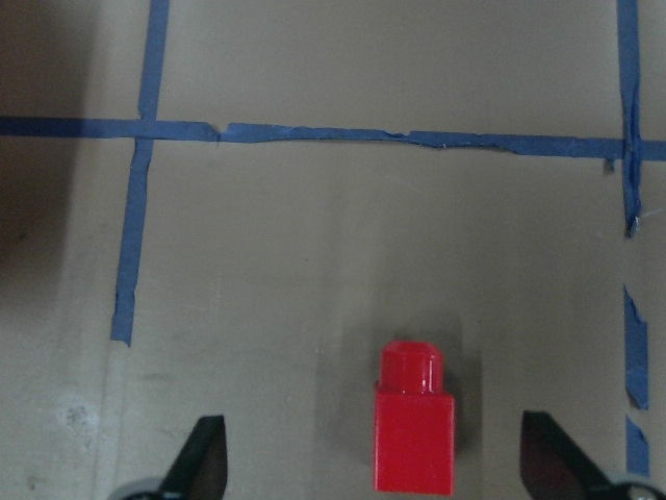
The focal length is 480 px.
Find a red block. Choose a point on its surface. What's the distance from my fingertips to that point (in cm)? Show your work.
Where the fingertips would meet: pixel (370, 424), depth ≈ 16.0 cm
Red block: pixel (412, 403), depth ≈ 18.9 cm
Forward = object depth − fingertip depth = 18.9 − 16.0 = 2.9 cm
Right of the fingertips ≈ 1.8 cm
Down from the fingertips ≈ 0.2 cm
Straight-line distance = √(forward² + right² + down²) = √(2.9² + 1.8² + 0.2²) = 3.4 cm
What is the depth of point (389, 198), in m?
0.23
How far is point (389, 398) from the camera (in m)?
0.19
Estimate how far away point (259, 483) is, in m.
0.22
